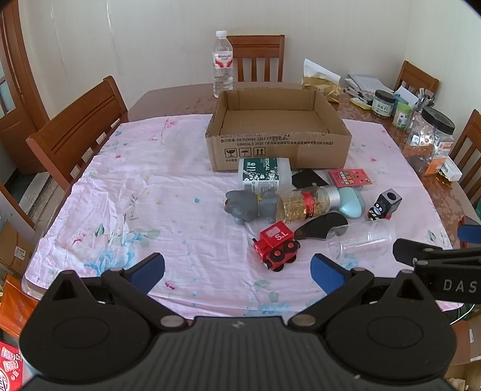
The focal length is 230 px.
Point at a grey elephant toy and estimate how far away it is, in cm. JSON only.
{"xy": [244, 205], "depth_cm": 29.8}
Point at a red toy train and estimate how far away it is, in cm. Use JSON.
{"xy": [276, 246], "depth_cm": 26.6}
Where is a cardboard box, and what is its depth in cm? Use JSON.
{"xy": [296, 125], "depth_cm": 48.8}
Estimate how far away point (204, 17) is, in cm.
100.2
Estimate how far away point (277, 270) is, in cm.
27.1
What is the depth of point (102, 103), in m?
0.578
